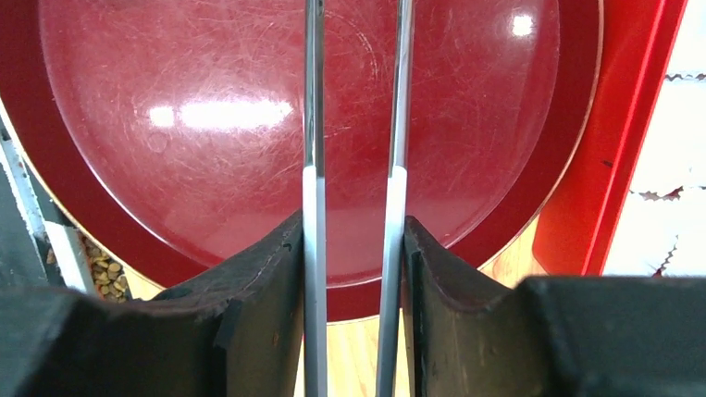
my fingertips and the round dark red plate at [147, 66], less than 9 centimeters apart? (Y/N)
N
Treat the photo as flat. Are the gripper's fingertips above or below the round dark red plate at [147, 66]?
below
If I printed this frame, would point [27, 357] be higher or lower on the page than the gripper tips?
lower
